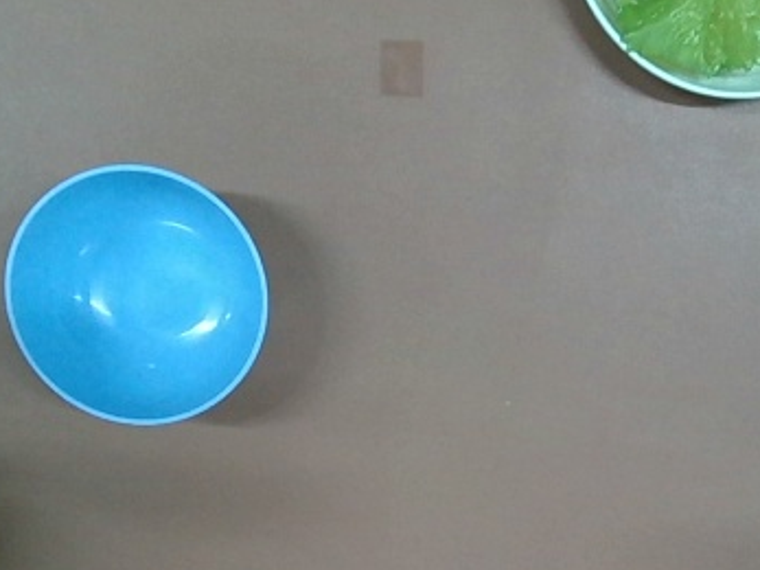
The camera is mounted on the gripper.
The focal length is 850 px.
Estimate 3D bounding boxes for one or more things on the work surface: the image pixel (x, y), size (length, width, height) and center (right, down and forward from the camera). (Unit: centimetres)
- blue bowl: [134, 292], [13.3, 13.1, 4.7], [-12.8, 0.6, 48.5] cm

